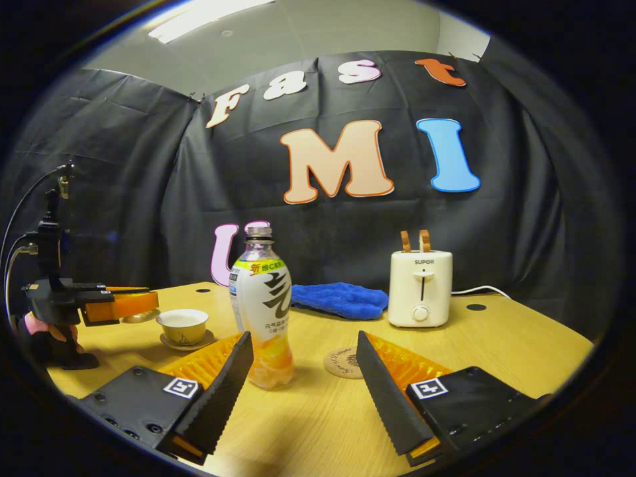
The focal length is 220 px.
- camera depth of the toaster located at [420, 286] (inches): 13.5
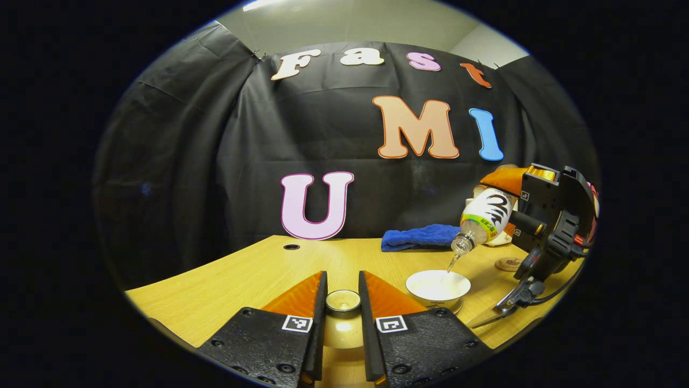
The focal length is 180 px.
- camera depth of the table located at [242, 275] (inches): 11.0
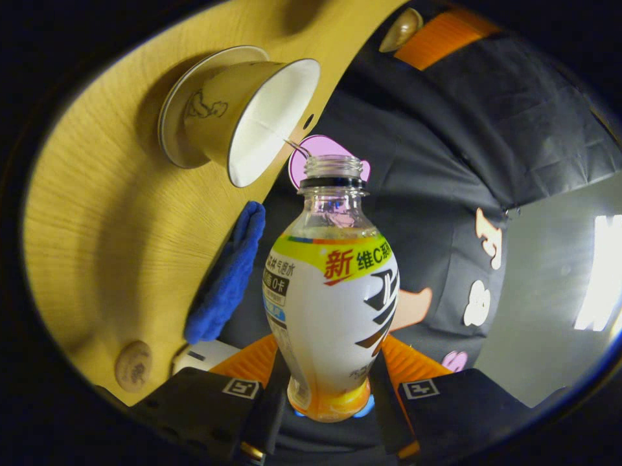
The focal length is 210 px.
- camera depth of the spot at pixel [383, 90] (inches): 22.6
